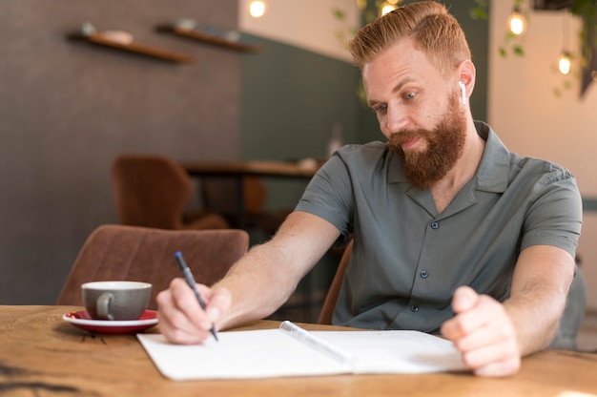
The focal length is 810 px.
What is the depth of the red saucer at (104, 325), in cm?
122.5
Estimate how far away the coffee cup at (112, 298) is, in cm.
125.1
